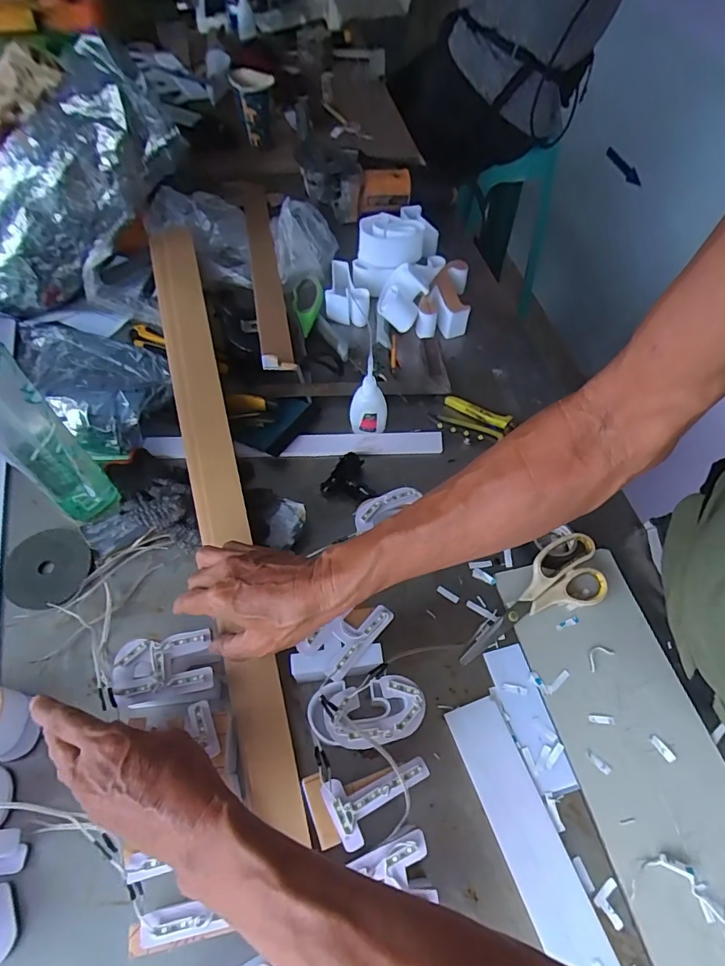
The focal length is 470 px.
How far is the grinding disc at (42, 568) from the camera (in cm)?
49.2
